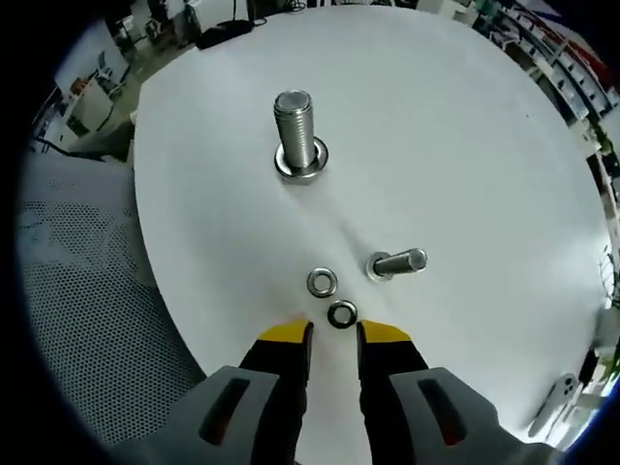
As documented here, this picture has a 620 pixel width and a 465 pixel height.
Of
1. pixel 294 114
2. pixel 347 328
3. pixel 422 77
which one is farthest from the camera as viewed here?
pixel 422 77

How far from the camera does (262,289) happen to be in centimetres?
13.0

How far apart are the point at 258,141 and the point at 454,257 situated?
0.610 feet

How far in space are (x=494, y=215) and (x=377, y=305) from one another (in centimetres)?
14.5

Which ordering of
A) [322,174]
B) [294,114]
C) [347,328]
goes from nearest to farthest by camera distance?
[294,114]
[347,328]
[322,174]

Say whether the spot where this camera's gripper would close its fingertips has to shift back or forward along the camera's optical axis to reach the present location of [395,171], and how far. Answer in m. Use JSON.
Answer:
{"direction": "forward", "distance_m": 0.023}

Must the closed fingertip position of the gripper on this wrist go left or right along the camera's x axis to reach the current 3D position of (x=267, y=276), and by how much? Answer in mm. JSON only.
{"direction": "left", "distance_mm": 49}

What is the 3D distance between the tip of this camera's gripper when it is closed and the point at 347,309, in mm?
6

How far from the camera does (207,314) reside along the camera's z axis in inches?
4.88

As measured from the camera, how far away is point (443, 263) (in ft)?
0.448

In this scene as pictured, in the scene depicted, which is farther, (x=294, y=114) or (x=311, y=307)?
(x=311, y=307)

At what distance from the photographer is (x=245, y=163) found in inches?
5.88

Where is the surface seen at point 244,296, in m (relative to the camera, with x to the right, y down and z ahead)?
(-0.055, 0.044, 0.128)

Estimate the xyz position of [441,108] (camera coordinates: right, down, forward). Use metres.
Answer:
(0.133, -0.142, 0.173)

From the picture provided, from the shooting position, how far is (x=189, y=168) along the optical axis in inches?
5.84

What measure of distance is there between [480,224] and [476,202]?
0.020 meters

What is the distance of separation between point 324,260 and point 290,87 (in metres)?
0.175

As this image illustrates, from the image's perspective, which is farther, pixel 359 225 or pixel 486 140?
pixel 486 140

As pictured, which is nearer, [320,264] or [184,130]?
[320,264]

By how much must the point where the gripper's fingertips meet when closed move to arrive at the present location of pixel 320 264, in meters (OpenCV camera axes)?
(-0.014, -0.034, 0.007)

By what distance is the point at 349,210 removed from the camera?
14.3 centimetres

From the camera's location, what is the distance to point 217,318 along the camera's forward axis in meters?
0.124

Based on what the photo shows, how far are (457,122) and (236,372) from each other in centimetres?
27.5

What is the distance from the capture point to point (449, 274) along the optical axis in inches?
5.30

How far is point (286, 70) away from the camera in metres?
0.179

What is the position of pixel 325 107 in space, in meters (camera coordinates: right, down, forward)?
(0.000, -0.116, 0.164)

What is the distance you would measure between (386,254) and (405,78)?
21.4 centimetres
